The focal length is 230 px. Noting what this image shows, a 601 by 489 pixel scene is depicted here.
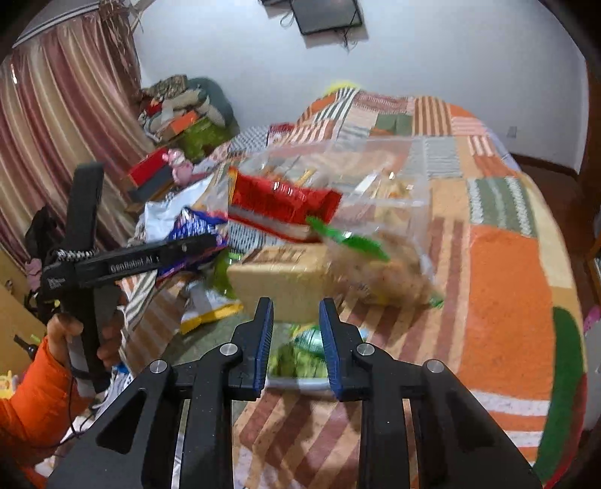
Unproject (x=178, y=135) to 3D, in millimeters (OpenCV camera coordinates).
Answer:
(-821, -809, 1357)

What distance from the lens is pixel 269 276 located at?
0.155 metres

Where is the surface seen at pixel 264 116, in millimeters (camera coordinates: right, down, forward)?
(-232, -1039, 1590)

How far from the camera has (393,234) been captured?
0.458 feet

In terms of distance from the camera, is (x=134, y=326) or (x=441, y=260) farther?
(x=134, y=326)

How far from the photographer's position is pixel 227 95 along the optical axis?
150.2cm

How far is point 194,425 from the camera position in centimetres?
4.4

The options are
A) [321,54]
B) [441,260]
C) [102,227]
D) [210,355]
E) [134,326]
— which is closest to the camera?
[210,355]

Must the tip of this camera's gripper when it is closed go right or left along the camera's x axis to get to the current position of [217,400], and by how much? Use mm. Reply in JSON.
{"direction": "left", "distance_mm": 23}

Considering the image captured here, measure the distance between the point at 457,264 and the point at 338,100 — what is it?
0.722 metres

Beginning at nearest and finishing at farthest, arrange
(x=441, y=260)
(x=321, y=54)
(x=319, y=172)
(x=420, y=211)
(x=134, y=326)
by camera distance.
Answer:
(x=420, y=211) < (x=441, y=260) < (x=134, y=326) < (x=319, y=172) < (x=321, y=54)

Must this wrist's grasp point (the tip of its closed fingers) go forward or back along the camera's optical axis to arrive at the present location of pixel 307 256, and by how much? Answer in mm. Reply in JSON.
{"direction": "forward", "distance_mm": 32}

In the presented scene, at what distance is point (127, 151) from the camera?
136.2cm

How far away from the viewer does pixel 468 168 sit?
1.029ft

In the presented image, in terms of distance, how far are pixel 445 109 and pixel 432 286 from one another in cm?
67.1

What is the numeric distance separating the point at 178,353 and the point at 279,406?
115 millimetres

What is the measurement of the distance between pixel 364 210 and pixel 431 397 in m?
0.144

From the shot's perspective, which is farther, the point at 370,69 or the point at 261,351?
the point at 370,69

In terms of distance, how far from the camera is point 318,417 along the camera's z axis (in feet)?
0.391

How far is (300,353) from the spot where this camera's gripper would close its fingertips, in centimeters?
3.5

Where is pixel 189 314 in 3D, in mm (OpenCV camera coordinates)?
(-100, 62, 202)

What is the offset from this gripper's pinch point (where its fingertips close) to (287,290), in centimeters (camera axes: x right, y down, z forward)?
(-0.5, -0.9, 2.5)

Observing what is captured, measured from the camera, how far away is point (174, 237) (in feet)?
0.715

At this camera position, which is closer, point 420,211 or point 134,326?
point 420,211

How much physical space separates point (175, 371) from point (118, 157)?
196.3 centimetres

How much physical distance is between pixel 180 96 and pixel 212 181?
1.500m

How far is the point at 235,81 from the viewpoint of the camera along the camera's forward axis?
1.400 m
